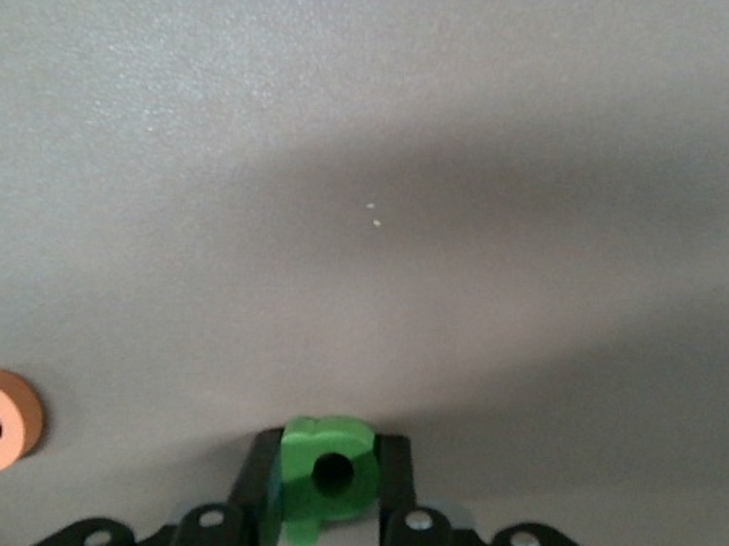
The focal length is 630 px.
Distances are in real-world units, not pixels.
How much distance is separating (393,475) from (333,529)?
3.7 cm

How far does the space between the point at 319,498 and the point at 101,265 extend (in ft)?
0.252

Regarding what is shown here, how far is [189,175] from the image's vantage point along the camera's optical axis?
145 millimetres

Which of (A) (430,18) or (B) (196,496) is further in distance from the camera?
(B) (196,496)

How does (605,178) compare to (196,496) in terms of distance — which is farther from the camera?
(196,496)

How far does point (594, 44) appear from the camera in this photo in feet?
0.441

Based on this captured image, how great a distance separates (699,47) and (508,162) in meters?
0.048

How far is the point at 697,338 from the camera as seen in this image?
0.488 ft

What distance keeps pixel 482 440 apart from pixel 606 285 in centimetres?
4.9

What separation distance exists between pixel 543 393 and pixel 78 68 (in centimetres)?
13.3

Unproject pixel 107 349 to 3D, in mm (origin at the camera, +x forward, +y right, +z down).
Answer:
(156, -63, 19)

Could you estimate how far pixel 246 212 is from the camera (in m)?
0.146

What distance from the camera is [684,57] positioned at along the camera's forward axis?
134 mm

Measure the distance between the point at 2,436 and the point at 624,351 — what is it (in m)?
0.151

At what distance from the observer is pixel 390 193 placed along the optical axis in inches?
5.66

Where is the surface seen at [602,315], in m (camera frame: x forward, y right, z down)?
(0.148, 0.057, 0.010)

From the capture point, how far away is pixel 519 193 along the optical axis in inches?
5.60

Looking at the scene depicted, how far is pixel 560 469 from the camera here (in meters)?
0.158

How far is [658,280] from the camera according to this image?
0.478ft

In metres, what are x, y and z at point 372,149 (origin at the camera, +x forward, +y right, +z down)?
(0.142, 0.002, -0.028)
